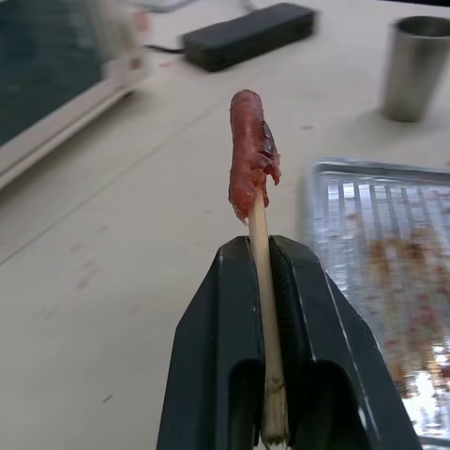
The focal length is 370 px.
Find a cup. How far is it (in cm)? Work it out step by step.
Pixel: (425, 39)
Edge pixels: (390, 55), (440, 77)
Size in the image = sqrt((440 - 390)^2 + (77 - 55)^2) = 55 px
Physical size: about 5.0 cm
Distance = focal length * physical size / size in the image = 370 * 5.0 / 55 = 33.6 cm
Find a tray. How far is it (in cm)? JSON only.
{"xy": [414, 243], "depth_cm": 25.3}
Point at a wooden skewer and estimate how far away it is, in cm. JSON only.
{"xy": [275, 424], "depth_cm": 6.5}
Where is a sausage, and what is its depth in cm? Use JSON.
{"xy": [256, 158], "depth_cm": 11.2}
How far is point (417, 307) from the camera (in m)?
0.22
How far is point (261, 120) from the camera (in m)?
0.13
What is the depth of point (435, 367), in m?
0.19
